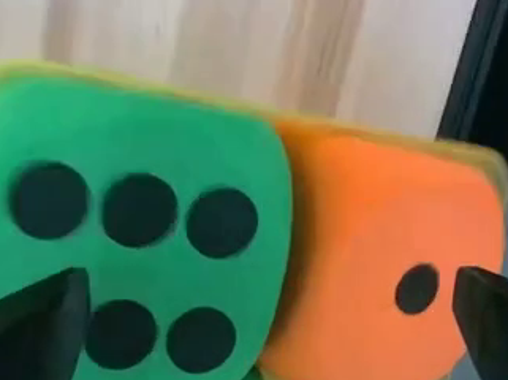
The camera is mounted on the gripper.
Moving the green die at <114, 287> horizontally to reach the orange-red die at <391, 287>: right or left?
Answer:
right
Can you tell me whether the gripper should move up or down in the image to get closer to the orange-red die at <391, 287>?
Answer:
down
